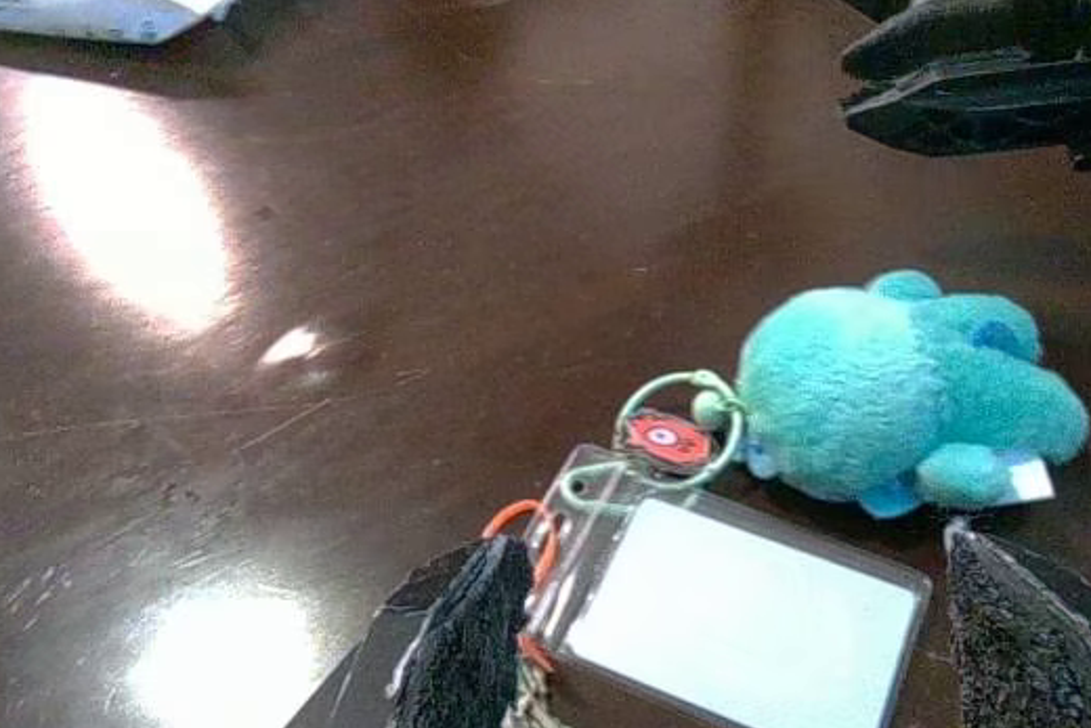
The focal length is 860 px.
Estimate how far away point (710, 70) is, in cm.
39.1
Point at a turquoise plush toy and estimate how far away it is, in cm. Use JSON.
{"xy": [909, 391], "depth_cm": 22.2}
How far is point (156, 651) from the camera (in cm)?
21.7
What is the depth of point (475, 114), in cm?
37.2
